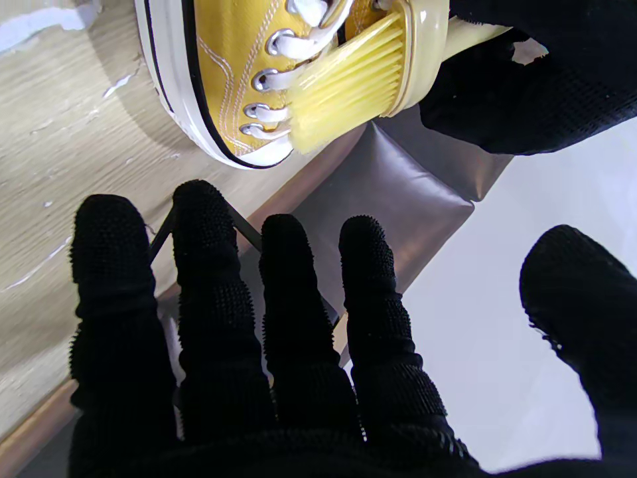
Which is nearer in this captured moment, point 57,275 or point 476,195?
point 57,275

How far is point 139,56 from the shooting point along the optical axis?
0.488 feet

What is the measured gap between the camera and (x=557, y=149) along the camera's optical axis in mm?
191

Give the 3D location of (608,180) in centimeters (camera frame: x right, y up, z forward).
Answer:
(42.4, 8.6, 55.7)

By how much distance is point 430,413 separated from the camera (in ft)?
0.344

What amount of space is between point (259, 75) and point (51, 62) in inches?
2.88

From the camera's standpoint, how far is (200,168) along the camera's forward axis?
0.894 feet

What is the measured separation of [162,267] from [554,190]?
0.544 meters

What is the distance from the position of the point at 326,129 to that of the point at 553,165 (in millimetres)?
508

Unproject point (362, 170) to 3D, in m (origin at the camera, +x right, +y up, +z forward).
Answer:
(0.062, 0.099, 0.527)

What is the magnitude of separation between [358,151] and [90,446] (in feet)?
1.643

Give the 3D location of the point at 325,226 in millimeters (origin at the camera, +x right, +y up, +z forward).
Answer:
(9, 17, 495)

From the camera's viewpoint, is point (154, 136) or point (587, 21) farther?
point (154, 136)

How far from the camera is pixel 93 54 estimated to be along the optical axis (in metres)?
0.130

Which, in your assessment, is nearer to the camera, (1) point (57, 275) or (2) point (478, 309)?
(1) point (57, 275)

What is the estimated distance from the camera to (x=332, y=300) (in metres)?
0.460

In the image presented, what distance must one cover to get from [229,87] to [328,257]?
35.5cm

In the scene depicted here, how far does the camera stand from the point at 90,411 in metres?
0.078

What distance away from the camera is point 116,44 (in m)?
0.136

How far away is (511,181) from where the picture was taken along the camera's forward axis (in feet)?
1.791

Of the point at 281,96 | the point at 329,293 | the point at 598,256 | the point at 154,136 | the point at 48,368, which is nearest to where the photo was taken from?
the point at 598,256

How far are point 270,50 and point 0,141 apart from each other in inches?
4.15

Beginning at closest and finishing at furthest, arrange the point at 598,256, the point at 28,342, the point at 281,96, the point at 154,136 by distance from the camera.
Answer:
the point at 598,256 < the point at 281,96 < the point at 154,136 < the point at 28,342
